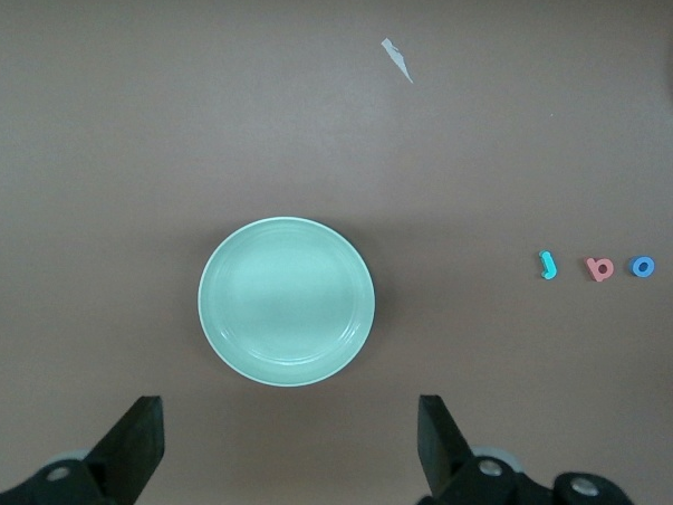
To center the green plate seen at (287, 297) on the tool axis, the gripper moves 2.7 cm left and 3.3 cm down.
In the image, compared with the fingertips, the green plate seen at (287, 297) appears higher.
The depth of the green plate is 50.5 cm.
